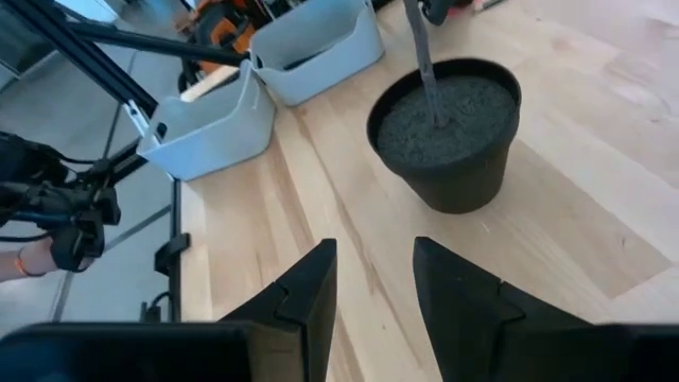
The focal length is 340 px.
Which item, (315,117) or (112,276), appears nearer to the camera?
(315,117)

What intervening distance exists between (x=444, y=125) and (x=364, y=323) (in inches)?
7.13

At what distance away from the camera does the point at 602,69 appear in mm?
343

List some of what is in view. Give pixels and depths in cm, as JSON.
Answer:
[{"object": "plant pot", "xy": [446, 134], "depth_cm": 27.4}]

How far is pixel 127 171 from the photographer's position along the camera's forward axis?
665 mm

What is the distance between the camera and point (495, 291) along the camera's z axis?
0.227 feet

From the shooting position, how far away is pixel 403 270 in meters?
0.313

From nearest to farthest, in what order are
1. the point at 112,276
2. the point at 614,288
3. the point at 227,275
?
the point at 614,288
the point at 227,275
the point at 112,276

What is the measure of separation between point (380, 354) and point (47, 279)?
2794 millimetres

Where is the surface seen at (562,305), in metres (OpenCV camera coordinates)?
(0.160, 0.081, 0.245)

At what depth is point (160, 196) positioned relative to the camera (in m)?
2.201

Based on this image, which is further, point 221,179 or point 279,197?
point 221,179

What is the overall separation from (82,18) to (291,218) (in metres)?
0.437

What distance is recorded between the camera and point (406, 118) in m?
0.303

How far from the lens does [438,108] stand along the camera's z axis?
266mm

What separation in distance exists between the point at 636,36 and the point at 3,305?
3.306 metres

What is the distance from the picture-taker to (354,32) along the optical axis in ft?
1.548

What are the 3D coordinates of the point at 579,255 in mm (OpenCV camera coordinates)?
(181, 47, 258)
